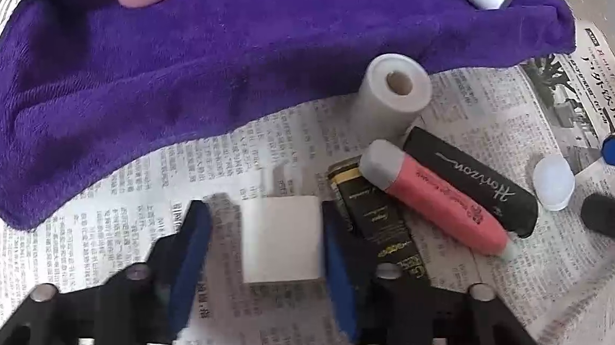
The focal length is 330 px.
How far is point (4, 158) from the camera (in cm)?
9.9
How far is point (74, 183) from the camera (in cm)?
12.4
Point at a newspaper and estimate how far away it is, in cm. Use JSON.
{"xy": [140, 236], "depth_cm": 12.1}
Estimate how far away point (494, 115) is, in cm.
14.8
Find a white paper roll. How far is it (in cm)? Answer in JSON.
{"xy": [395, 91], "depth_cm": 12.8}
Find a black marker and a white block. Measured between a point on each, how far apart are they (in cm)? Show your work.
Black marker: at (472, 181), depth ≈ 11.9 cm
White block: at (281, 240), depth ≈ 9.8 cm
Offset across the image ≈ 8.6 cm
Depth offset = 11.9 − 9.8 = 2.1 cm
Straight-line distance = √(offset across the image² + depth offset²) = √(8.6² + 2.1²) = 8.9 cm
